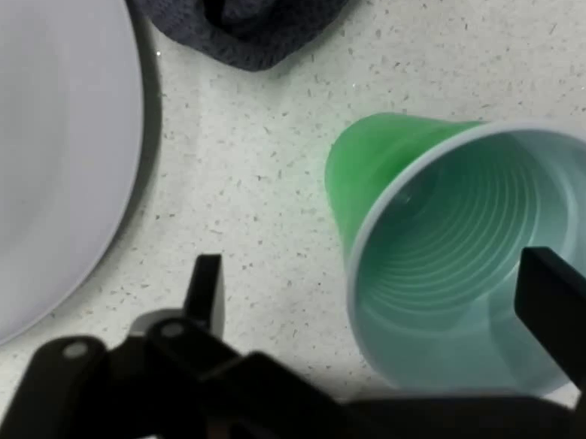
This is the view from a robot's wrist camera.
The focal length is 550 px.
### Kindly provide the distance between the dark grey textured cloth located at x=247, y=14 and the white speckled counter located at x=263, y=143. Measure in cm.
Looks like 7.0 centimetres.

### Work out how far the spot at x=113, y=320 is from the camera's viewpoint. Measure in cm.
Approximately 27.6 centimetres.

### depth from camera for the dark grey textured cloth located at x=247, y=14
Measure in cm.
Somewhere near 19.8 centimetres.

